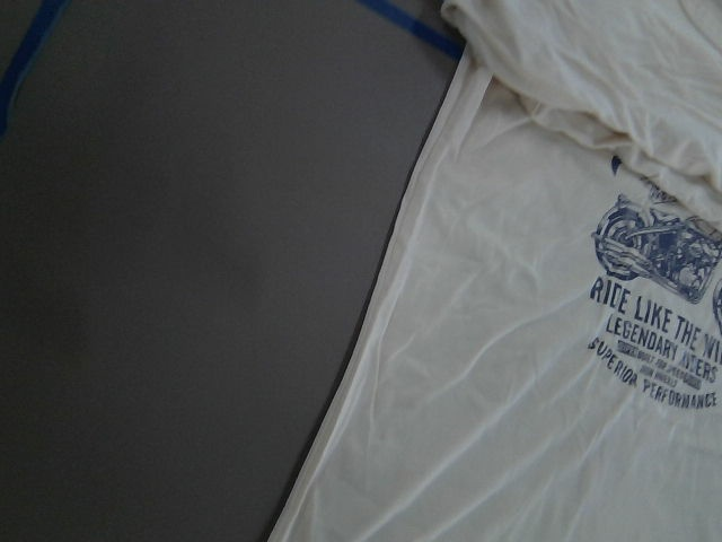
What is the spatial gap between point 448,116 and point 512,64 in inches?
1.75

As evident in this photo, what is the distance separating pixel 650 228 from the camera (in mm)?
359

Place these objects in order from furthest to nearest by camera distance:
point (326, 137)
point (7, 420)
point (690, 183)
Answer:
point (690, 183)
point (326, 137)
point (7, 420)

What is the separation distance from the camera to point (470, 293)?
30.1 centimetres

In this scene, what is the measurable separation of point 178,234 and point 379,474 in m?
0.158

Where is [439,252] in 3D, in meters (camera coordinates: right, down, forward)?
(0.044, -0.012, 0.294)

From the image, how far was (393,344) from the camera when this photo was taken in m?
0.281

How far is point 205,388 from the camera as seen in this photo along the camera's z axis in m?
0.244

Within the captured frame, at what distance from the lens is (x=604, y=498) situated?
1.078ft

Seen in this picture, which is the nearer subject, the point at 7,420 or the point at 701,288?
the point at 7,420

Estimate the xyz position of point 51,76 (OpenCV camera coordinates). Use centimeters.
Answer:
(-13.2, -8.4, 22.3)

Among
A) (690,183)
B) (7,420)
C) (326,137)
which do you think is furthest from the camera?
(690,183)

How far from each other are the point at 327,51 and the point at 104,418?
0.677 ft

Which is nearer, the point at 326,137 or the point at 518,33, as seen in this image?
the point at 326,137

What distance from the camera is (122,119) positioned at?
0.766 feet

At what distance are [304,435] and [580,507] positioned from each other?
18.5 cm

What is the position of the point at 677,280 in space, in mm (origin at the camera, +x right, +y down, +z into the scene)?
(222, 5, 368)

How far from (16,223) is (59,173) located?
0.088 ft

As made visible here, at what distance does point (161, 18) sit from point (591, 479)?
0.350 meters

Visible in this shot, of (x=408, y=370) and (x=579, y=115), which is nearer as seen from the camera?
(x=408, y=370)

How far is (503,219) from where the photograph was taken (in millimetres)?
311

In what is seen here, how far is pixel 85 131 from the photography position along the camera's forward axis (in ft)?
0.746

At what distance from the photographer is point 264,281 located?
0.256 meters
